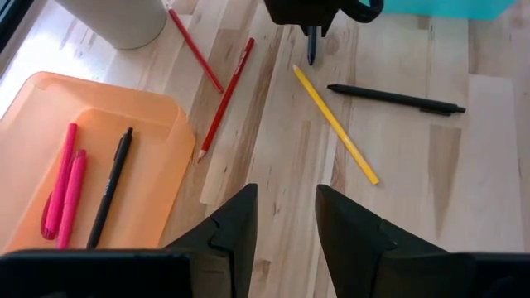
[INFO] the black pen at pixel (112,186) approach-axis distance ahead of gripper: 17.1 centimeters.
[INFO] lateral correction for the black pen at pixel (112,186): Left.
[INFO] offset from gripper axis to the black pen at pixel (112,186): 18.5 centimeters to the left and 8.4 centimeters down.
